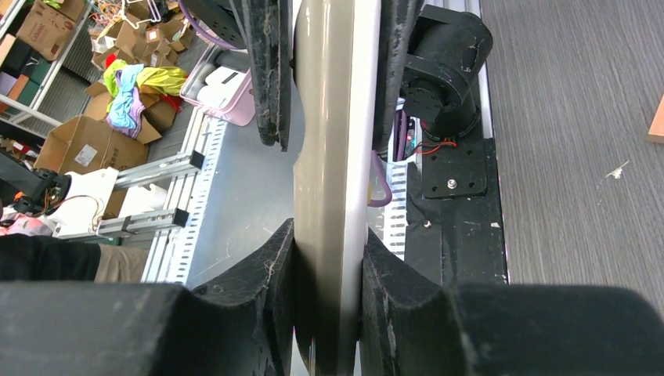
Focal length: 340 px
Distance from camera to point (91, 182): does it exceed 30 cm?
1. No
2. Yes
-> 2
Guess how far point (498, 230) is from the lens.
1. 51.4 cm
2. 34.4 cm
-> 2
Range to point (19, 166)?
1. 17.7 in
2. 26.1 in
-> 2
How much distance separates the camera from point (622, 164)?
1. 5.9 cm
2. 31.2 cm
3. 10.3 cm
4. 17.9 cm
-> 2
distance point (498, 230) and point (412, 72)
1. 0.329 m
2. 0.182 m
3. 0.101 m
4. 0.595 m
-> 2
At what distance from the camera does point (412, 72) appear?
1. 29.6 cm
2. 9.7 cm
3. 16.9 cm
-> 1
